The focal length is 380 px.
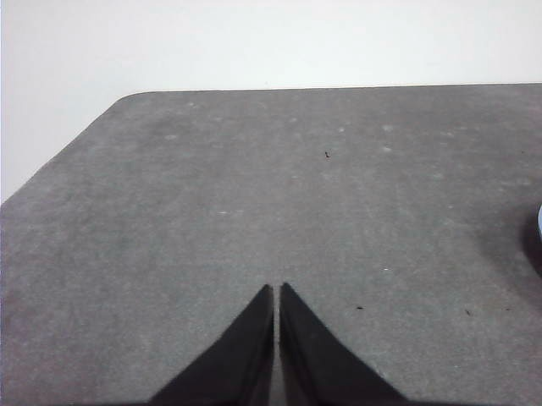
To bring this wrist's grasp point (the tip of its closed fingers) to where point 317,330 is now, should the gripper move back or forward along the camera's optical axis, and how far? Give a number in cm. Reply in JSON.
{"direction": "back", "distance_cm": 3.2}

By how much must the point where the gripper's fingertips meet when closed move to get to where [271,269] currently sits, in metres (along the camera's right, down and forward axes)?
(-0.006, 0.022, 0.180)

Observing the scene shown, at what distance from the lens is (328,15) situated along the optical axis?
0.64 meters

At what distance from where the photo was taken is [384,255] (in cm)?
31.5

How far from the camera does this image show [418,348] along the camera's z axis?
240mm

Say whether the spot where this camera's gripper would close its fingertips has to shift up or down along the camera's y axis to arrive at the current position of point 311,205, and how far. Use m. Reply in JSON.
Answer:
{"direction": "up", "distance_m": 0.027}

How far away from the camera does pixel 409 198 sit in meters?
0.39

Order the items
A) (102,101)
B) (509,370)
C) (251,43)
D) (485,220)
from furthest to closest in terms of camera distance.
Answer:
(102,101) > (251,43) > (485,220) > (509,370)

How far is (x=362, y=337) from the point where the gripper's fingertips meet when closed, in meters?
0.15

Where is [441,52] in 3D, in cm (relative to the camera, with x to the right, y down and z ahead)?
(28.5, -26.3, 67.0)

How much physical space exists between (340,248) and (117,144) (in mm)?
349

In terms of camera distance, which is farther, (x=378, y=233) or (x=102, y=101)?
(x=102, y=101)

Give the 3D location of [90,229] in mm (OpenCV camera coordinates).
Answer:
(-171, 24, 353)

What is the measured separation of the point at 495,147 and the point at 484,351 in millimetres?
322

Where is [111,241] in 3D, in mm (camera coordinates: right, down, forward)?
(-145, 33, 337)

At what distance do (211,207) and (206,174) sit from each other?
0.07 metres

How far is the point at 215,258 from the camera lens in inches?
12.44

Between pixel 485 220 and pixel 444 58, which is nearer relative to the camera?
pixel 485 220

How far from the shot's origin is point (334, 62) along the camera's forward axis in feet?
2.22

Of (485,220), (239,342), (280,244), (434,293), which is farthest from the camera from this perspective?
(485,220)

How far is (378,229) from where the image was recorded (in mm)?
344

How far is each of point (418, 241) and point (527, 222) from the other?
4.24 inches

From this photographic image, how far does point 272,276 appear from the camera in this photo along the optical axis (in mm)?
297

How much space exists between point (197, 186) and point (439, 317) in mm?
267

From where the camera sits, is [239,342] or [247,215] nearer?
[239,342]

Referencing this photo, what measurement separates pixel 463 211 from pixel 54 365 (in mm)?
350

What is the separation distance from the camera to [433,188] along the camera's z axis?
15.79 inches
